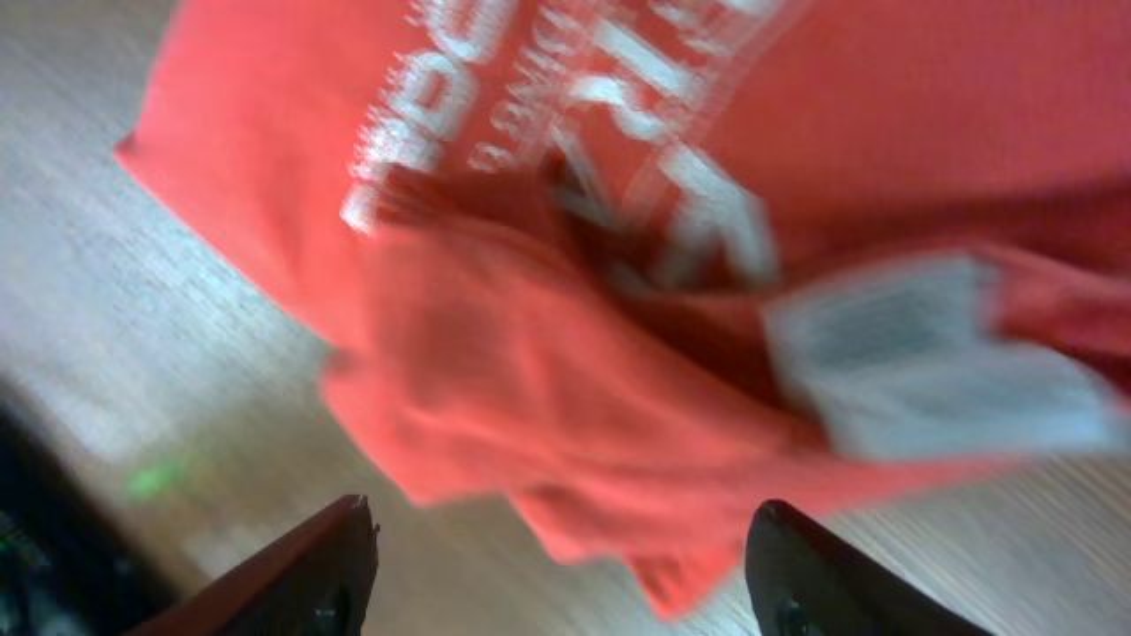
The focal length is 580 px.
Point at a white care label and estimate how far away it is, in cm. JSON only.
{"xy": [995, 398], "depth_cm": 12.7}
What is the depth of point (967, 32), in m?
0.12
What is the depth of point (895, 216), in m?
0.14
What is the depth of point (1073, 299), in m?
0.12
